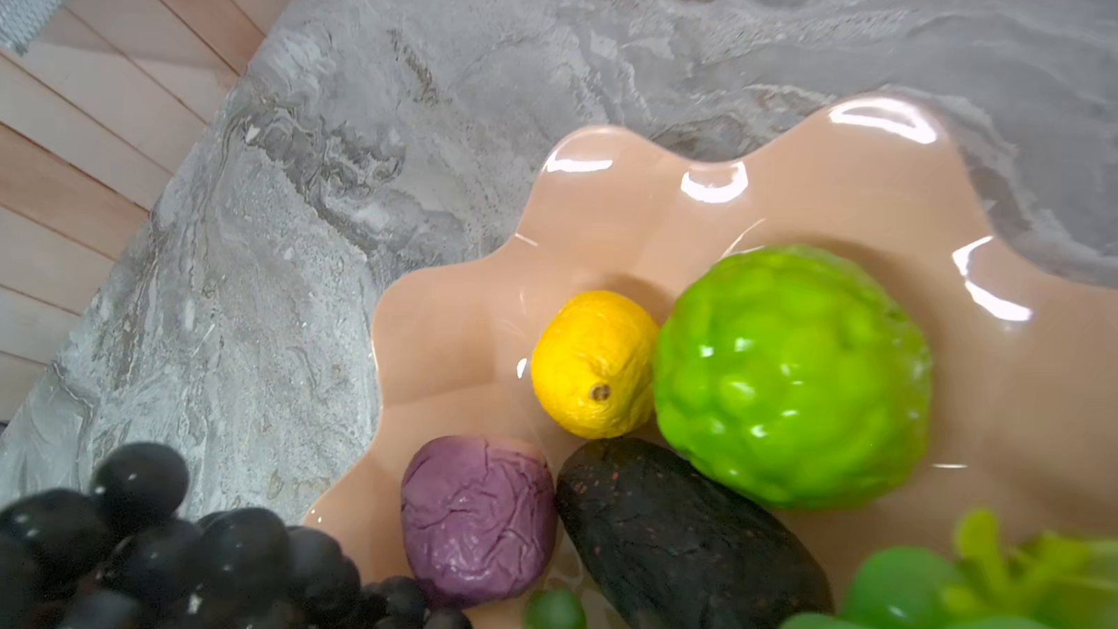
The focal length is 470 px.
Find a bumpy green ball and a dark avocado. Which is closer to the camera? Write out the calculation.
Bumpy green ball: at (795, 358), depth ≈ 10.8 cm
Dark avocado: at (683, 550), depth ≈ 12.8 cm
Comparison: 10.8 < 12.8
Closer to the camera: bumpy green ball
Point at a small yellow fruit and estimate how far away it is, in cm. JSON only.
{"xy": [594, 346], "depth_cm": 15.3}
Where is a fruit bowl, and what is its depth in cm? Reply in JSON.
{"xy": [1084, 381], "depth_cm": 11.1}
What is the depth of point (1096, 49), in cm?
17.6
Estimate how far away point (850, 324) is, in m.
0.106
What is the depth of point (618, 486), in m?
0.147
